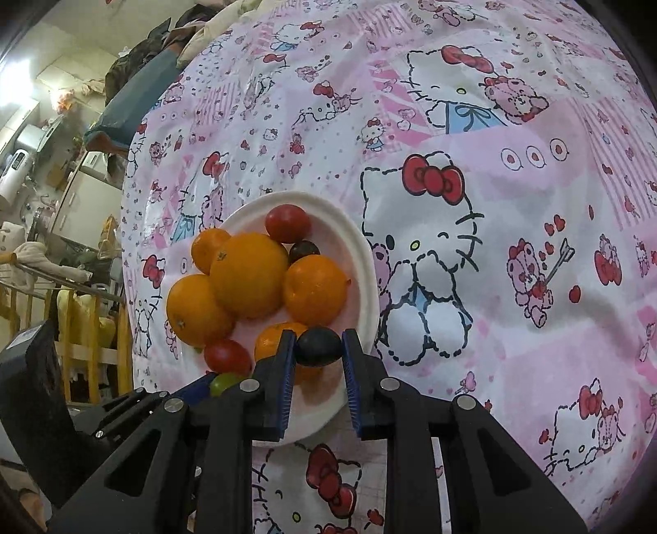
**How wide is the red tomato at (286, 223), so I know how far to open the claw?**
3.4 centimeters

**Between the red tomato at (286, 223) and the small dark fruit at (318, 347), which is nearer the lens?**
The small dark fruit

